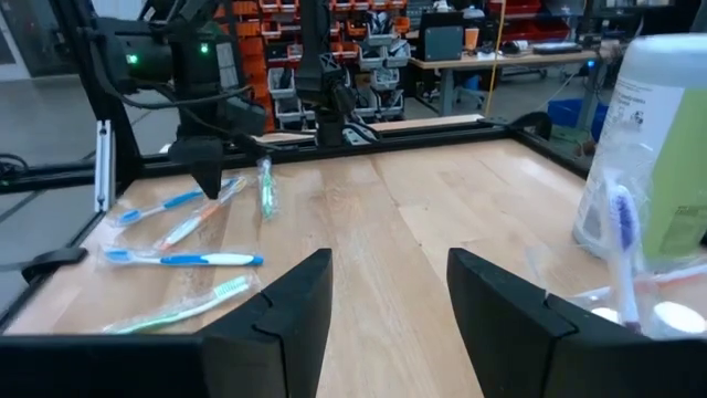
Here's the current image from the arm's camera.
Prompt: What depth would a depth sensor at the camera report for the spot at pixel (x=124, y=63)?
Response: about 359 mm

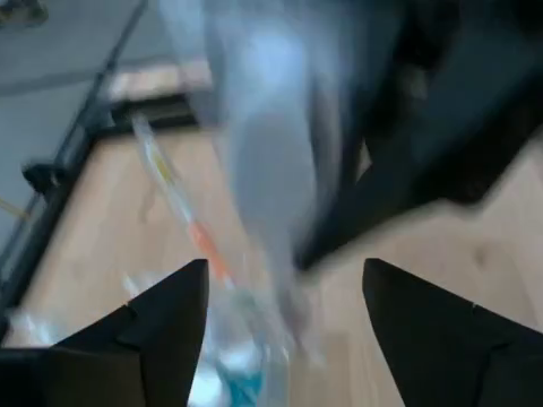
Prompt: What depth would a depth sensor at the camera report for the spot at pixel (x=37, y=182)?
Response: about 484 mm

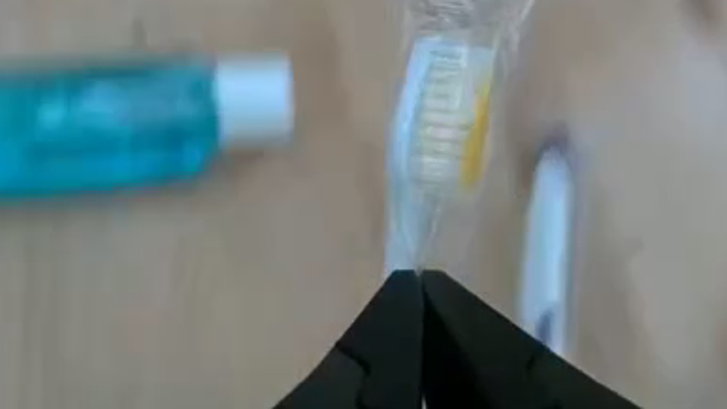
Prompt: What depth would a depth sensor at the camera report for the spot at pixel (x=532, y=328)?
Response: about 162 mm

